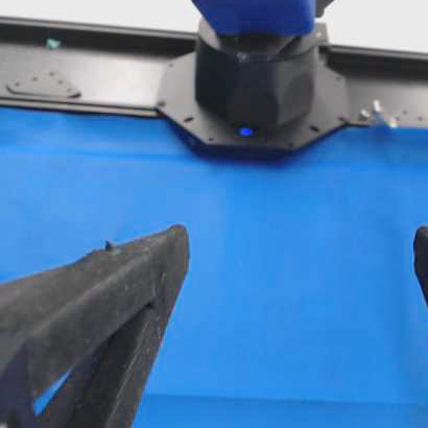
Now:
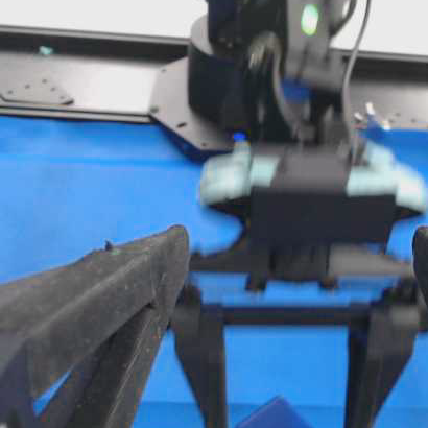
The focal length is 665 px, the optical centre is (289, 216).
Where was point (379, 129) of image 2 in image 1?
[386, 127]
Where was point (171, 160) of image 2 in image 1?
[178, 154]
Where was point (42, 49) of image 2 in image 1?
[49, 42]
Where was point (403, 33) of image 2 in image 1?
[411, 31]
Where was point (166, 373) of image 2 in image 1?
[171, 366]
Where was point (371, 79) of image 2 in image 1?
[378, 77]
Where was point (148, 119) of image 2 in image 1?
[156, 113]
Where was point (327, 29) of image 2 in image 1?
moved
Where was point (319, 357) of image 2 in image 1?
[324, 353]
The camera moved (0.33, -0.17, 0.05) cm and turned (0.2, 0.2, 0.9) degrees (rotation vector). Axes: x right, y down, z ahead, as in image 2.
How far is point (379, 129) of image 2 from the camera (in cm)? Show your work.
Match in image 1: (386, 127)
Lens distortion: small
Corrected for the turn = (386, 127) rotated by (-0.2, -0.2, -0.9) degrees = (382, 128)
Shift in x = 382 - 379 = 3 px, too small to triangulate
Estimated depth ≈ 68.8 cm
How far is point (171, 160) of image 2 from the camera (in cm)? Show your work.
Match in image 1: (178, 154)
Lens distortion: small
Corrected for the turn = (178, 154) rotated by (-0.2, -0.2, -0.9) degrees = (175, 158)
Shift in x = 175 - 171 = 4 px, too small to triangulate
Estimated depth ≈ 65.7 cm
